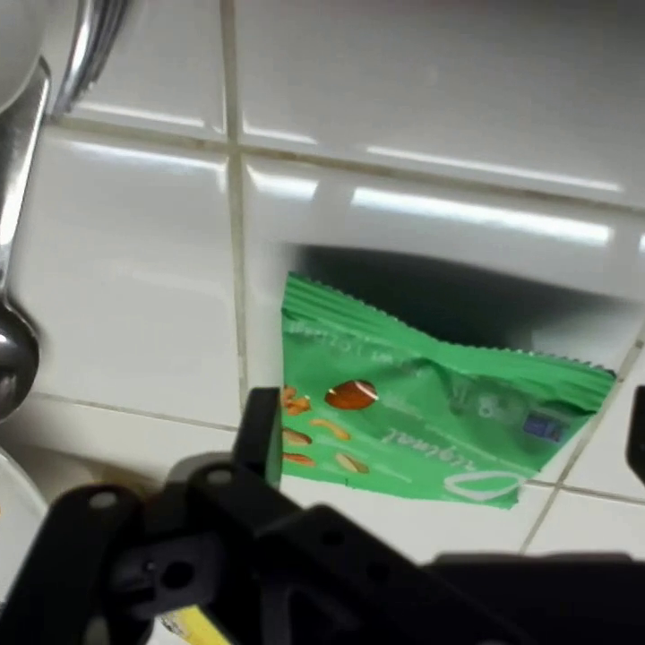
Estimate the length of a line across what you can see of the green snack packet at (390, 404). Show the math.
Real span ~ 7.5 cm
Endpoints: (284, 372), (554, 455)
Span in the image = sqrt((554 - 284)**2 + (455 - 372)**2) = 282 px
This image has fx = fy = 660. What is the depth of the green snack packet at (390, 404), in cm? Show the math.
Depth = focal length * real span / span in the image = 660 * 7.5 / 282 = 17.6 cm
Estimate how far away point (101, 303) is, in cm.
20.1
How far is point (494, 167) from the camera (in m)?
0.149
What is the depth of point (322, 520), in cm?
9.5
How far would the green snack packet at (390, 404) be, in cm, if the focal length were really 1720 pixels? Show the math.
Depth = focal length * real span / span in the image = 1720 * 7.5 / 282 = 45.7 cm
